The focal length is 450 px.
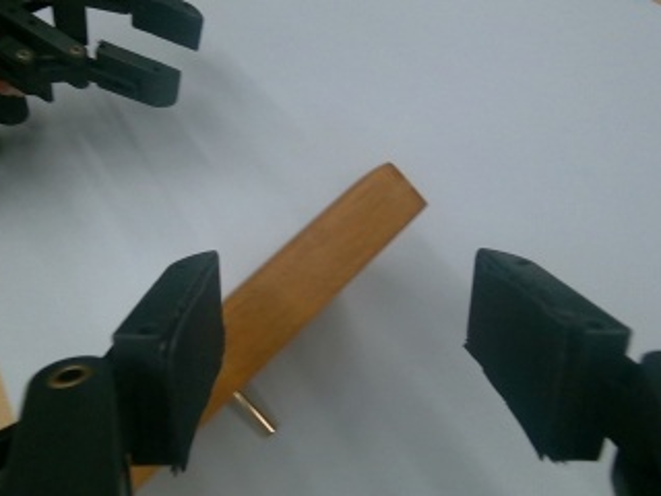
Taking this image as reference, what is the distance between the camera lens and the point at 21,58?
0.198m

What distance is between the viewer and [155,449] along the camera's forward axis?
6.9 centimetres

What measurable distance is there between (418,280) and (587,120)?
0.165 m

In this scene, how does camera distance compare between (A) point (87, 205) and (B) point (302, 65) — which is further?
(B) point (302, 65)

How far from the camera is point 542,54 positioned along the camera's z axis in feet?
1.090

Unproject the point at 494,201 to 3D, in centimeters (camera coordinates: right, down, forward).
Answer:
(9.8, -2.8, 27.4)

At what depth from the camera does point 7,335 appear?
0.241 meters

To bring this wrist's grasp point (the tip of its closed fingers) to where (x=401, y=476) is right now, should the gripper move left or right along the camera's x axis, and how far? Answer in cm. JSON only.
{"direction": "right", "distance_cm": 2.9}

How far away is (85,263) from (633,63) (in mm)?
390

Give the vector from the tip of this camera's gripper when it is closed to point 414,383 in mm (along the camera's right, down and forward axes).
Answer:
(38, 61, 113)

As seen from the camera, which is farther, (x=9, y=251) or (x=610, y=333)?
(x=9, y=251)

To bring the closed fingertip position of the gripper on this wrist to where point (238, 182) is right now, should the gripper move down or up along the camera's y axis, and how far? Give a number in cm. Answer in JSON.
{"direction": "up", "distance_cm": 4.8}

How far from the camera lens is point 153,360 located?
0.065 m

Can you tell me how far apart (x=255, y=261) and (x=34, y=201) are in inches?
6.16

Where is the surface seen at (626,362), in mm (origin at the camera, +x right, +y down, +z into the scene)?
(45, 17, 70)

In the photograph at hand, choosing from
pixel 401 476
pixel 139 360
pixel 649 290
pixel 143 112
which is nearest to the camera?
pixel 139 360

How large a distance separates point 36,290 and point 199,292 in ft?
0.747

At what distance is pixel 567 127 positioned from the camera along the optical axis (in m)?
0.300

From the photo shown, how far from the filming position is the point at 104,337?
0.239 meters

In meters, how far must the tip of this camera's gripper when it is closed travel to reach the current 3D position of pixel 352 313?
0.134

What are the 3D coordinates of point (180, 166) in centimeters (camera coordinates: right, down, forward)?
(-9.9, -5.4, 29.3)

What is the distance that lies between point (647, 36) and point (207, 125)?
1.065 ft

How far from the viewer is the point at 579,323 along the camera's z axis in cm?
7.1

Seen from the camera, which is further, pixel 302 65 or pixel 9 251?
pixel 302 65

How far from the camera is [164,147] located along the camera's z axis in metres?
0.300

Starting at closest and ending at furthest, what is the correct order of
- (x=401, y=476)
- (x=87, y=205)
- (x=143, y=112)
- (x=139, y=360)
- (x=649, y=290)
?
(x=139, y=360) < (x=401, y=476) < (x=649, y=290) < (x=87, y=205) < (x=143, y=112)

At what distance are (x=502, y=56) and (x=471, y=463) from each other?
276 millimetres
